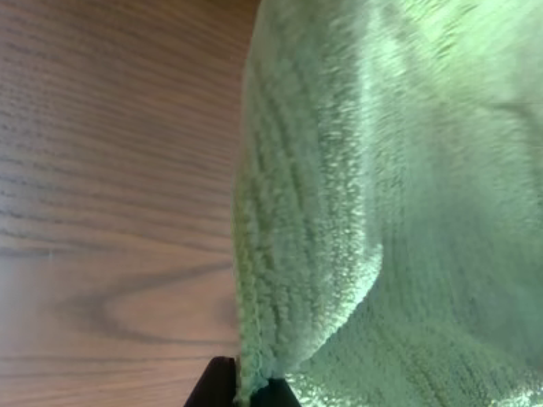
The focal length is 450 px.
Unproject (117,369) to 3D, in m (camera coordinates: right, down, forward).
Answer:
(-0.095, 0.102, 0.264)

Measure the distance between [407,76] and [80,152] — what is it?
0.164 metres

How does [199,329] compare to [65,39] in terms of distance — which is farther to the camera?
[199,329]

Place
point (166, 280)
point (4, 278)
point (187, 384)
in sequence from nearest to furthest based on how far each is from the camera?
point (4, 278) → point (166, 280) → point (187, 384)

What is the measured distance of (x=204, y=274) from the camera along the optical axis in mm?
261

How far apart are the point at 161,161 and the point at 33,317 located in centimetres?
10.1

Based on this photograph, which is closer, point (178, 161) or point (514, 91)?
point (178, 161)

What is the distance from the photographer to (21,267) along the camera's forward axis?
19.1 centimetres

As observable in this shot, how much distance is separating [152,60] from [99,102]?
0.027 m

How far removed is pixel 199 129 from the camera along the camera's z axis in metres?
0.205

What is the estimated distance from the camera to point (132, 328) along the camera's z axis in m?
0.251

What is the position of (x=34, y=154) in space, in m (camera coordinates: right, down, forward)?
(-0.093, -0.019, 0.168)

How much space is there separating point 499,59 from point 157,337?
0.865 feet

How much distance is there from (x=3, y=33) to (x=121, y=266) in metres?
0.120

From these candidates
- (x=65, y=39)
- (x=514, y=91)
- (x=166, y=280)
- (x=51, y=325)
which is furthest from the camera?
(x=514, y=91)

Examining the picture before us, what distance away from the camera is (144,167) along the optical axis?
199 mm

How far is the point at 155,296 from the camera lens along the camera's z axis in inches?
9.76

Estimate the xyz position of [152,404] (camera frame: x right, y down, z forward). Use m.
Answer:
(-0.085, 0.144, 0.307)

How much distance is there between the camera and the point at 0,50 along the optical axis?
0.470 feet

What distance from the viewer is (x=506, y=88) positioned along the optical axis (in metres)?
0.281

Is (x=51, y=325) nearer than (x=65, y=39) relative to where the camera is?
No

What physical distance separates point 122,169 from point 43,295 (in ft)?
0.247

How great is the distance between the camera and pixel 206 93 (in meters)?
0.197
